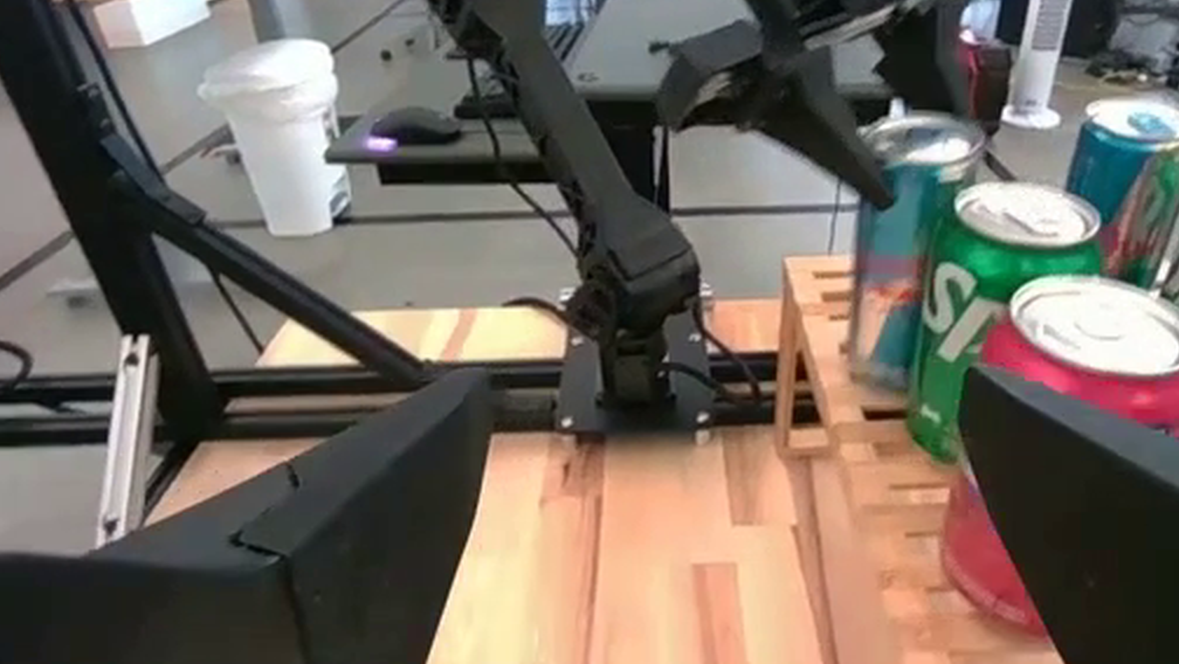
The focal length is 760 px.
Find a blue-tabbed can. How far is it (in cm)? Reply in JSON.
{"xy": [927, 143], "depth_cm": 33.8}
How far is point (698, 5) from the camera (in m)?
1.27
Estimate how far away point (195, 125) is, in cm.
346.3
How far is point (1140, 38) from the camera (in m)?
4.05
